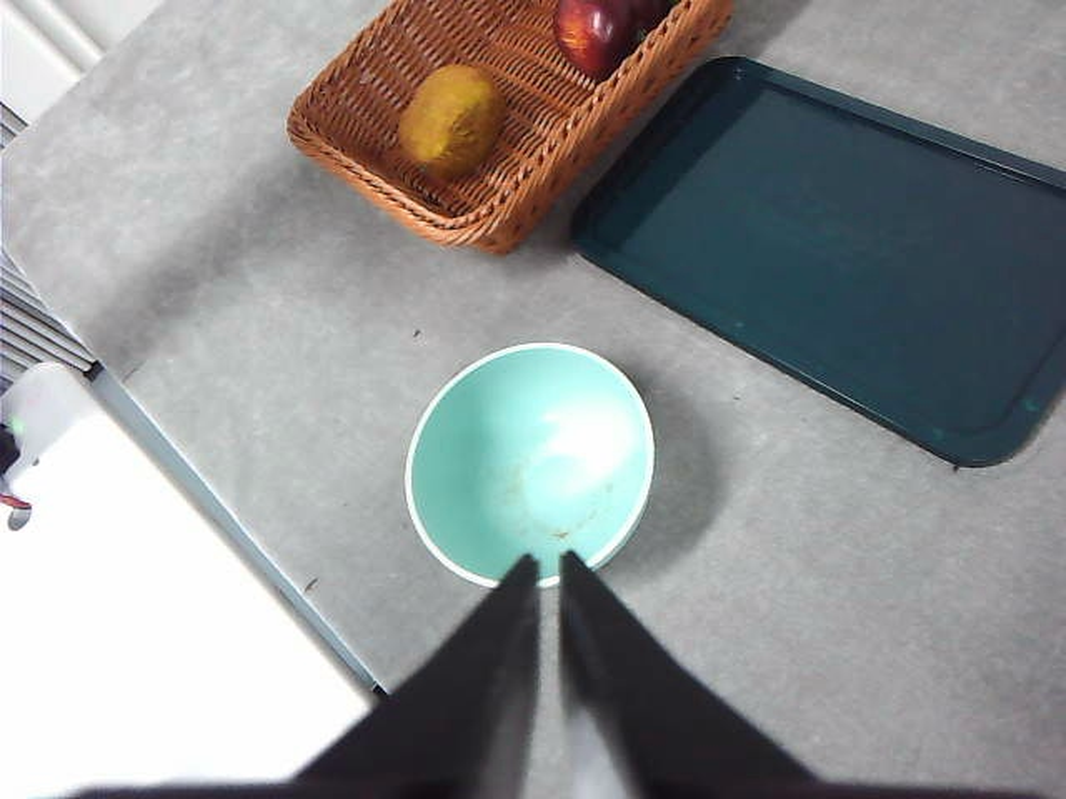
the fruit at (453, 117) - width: 5.7 centimeters
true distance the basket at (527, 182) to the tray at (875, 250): 18.7 centimeters
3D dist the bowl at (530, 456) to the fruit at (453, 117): 21.2 centimeters
